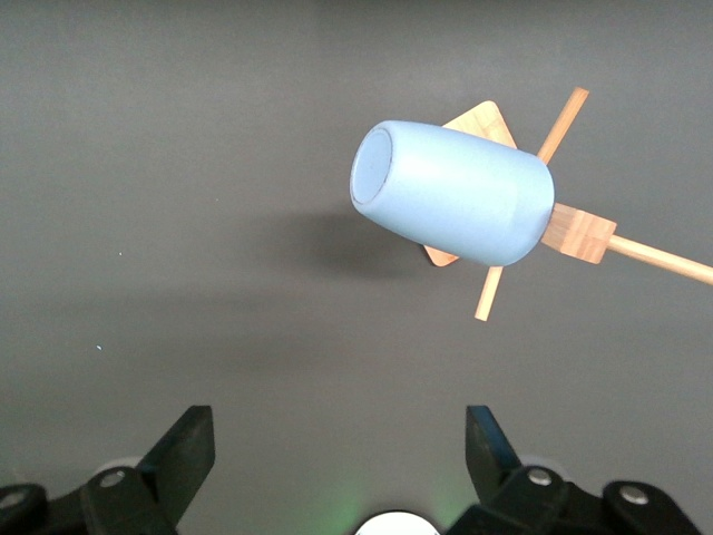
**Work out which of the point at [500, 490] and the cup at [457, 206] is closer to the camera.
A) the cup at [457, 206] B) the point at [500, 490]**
B

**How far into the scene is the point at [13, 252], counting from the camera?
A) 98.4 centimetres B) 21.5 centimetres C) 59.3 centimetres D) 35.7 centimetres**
C

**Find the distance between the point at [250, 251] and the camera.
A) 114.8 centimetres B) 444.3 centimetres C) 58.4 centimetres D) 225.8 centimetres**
C

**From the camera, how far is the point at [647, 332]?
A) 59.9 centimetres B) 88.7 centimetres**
A

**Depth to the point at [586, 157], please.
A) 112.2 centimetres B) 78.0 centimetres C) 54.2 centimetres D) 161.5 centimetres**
C

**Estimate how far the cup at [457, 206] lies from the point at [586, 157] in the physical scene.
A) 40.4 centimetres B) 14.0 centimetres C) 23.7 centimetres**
A

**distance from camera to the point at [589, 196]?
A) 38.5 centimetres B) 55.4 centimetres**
B

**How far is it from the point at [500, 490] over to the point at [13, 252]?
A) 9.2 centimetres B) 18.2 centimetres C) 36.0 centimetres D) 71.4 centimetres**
D

